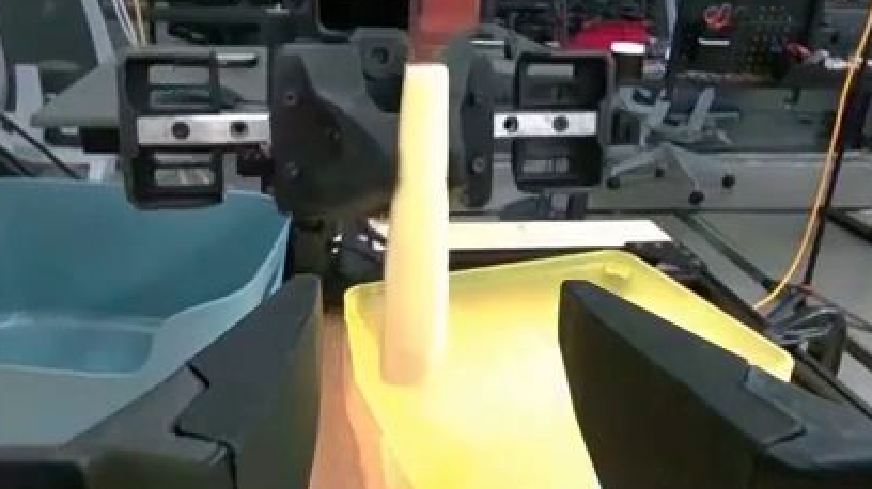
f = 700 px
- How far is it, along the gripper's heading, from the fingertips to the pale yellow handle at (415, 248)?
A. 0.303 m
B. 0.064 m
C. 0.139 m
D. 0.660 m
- B
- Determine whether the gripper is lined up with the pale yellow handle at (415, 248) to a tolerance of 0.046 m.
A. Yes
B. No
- A
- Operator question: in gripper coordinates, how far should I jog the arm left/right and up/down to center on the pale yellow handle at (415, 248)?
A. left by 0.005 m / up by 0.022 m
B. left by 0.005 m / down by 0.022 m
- B
